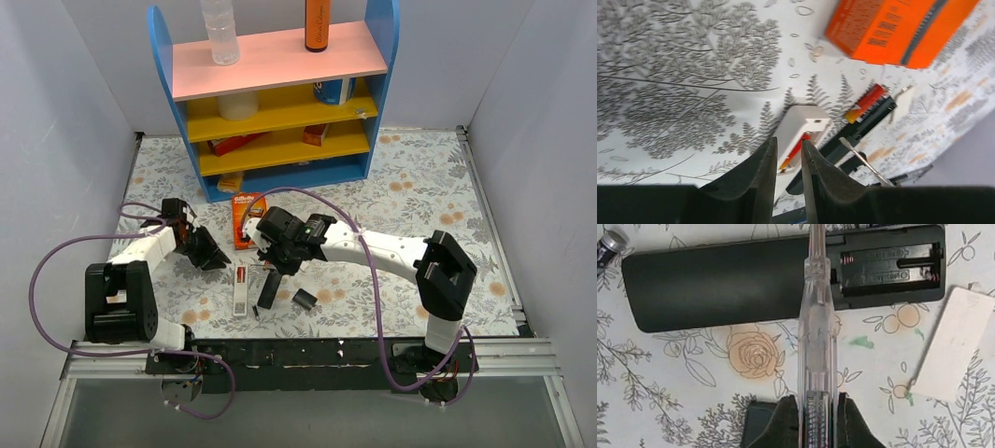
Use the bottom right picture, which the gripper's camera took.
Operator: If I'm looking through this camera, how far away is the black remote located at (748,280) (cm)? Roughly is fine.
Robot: The black remote located at (748,280) appears at a camera distance of 20 cm.
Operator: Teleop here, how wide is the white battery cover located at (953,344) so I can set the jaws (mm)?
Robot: To fit around the white battery cover located at (953,344), the fingers should spread 25 mm.
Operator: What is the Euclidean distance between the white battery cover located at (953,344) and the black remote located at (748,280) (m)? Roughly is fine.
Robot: Measured point to point, the white battery cover located at (953,344) and the black remote located at (748,280) are 0.11 m apart.
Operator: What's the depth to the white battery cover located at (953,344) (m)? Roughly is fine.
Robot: The z-distance from the camera to the white battery cover located at (953,344) is 0.22 m.
